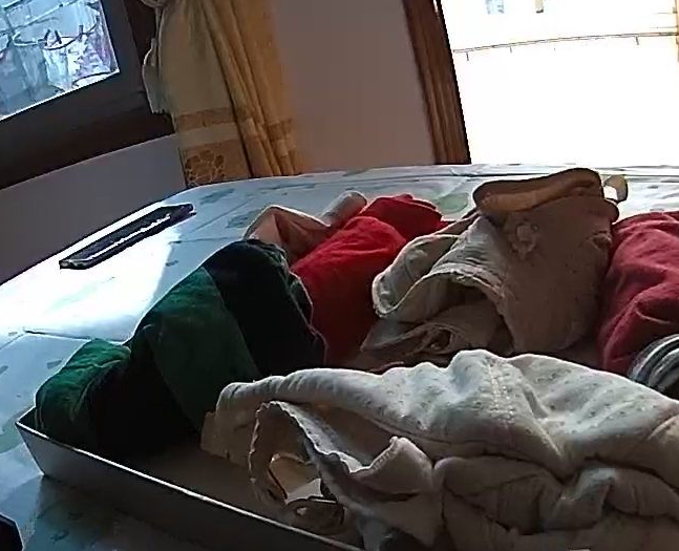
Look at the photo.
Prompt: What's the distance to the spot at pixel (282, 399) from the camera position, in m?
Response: Roughly 0.199 m

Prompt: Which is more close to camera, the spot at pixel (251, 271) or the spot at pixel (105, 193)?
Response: The spot at pixel (251, 271)

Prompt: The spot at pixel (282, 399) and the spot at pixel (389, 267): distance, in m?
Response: Roughly 0.126 m

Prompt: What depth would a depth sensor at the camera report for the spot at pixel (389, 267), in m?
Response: Roughly 0.310 m

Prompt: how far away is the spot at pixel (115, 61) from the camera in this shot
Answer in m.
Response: Roughly 1.340 m

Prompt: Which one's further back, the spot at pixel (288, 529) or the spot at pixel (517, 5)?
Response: The spot at pixel (517, 5)

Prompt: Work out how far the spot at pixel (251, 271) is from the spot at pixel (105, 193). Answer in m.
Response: Roughly 1.178 m

